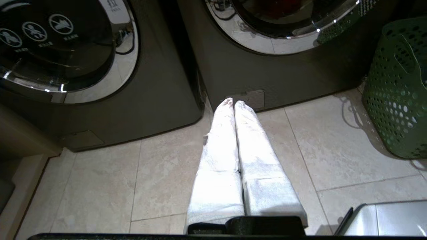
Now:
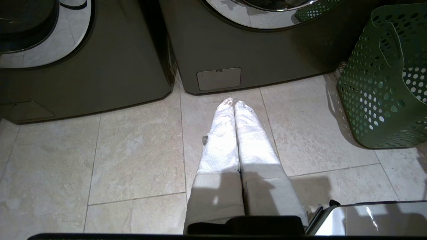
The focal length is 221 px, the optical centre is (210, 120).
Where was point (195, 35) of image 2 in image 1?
[220, 64]
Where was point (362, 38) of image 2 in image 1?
[378, 51]
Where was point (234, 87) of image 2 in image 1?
[259, 108]
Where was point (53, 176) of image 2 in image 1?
[102, 195]
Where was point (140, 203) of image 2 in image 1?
[177, 218]
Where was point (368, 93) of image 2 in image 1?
[392, 102]
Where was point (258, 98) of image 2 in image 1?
[283, 117]
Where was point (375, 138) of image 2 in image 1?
[409, 146]
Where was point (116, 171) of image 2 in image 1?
[155, 190]
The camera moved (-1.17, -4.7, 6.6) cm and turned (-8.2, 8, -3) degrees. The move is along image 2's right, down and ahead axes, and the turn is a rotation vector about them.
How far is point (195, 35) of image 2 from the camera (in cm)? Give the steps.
In image 1: (220, 64)
Lens distortion: small
Corrected for the turn = (220, 64) rotated by (8.2, -8, 3) degrees = (193, 28)
Parallax in y = 28 - 35 = -7 px, too small to triangulate
Estimated depth ≈ 65.1 cm
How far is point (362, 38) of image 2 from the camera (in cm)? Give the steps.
In image 1: (378, 51)
Lens distortion: small
Corrected for the turn = (378, 51) rotated by (8.2, -8, 3) degrees = (345, 31)
Parallax in x = 345 - 362 = -17 px
Pixels from centre = 345 - 210 = 135 px
Depth = (focal length · move right - pixels from centre · move ahead) / parallax = (221 · (-1.17) - 135 · 6.6) / (-17) = (-258.57 - 891) / (-17) = -1149.57 / (-17) = 67.6 cm
